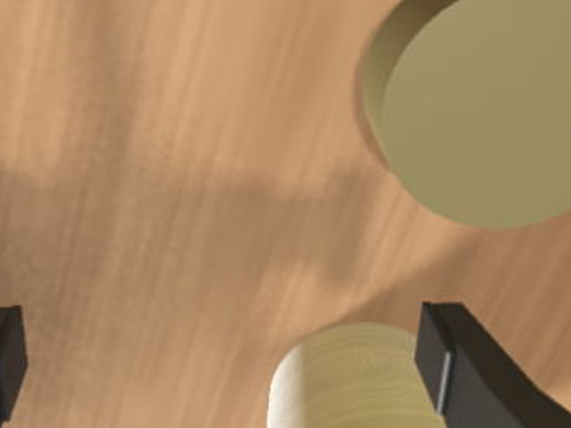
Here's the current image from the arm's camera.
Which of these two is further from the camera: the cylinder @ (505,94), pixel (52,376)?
Pixel (52,376).
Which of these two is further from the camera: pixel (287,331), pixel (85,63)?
Pixel (287,331).
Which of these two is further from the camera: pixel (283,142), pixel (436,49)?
Pixel (283,142).
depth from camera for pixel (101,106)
17.8 cm.
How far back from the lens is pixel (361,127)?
18.7 cm.
